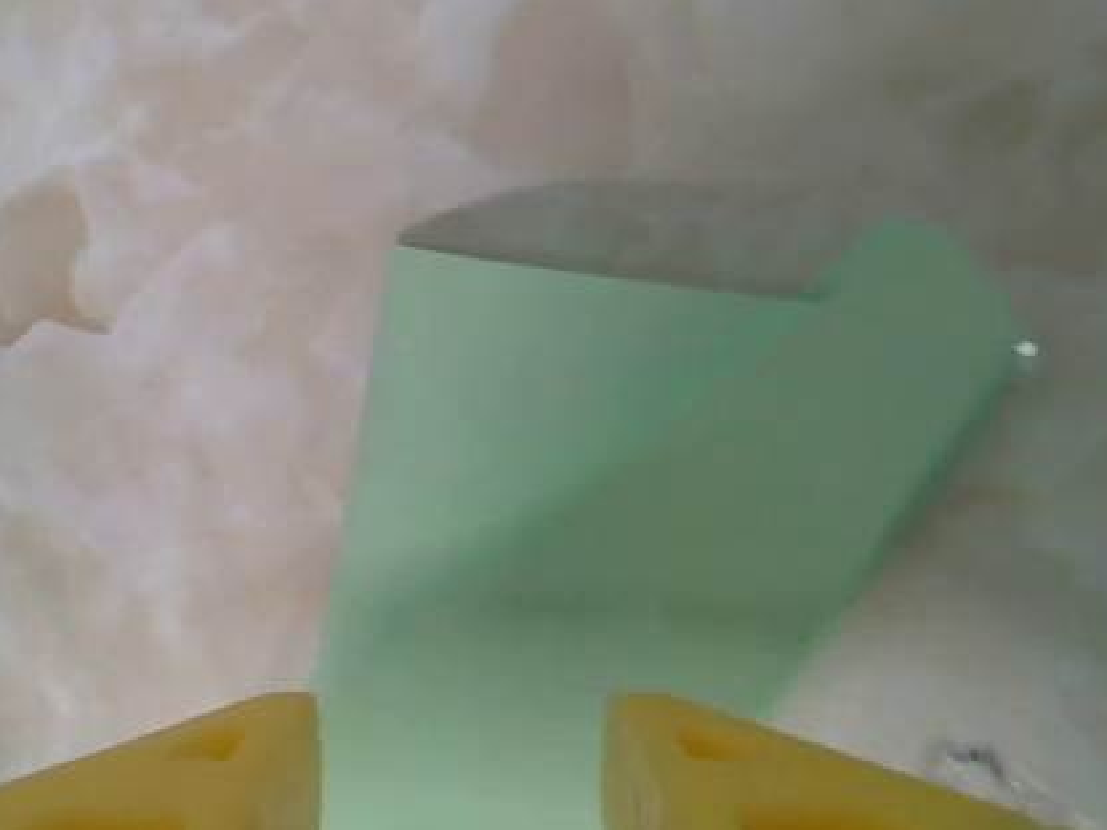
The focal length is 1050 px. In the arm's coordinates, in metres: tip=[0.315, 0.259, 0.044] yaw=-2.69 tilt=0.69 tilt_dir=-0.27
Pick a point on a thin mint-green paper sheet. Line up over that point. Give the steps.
Thin mint-green paper sheet: pixel (632, 482)
Spot straight below the gripper: (636, 630)
Error right in the image ≈ -0.001 m
Error up in the image ≈ 0.018 m
Image right, in the arm's axes = (cos(yaw), sin(yaw)) = (cos(-2.69), sin(-2.69)) = (-0.900, -0.436)
Image up, in the arm's axes = (-sin(yaw), cos(yaw)) = (0.436, -0.900)
Move = error right × image right + error up × image up = -0.001 × (-0.900, -0.436) + 0.018 × (0.436, -0.900) = (0.009, -0.016) m
New position = tip + move = (0.315, 0.259) + (0.009, -0.016) = (0.324, 0.243) m
Length of the move = √(0.009² + (-0.016)²) = 0.018 m
Lined up to begin with (within 0.02 m)? 0.018 < 0.02, so yes
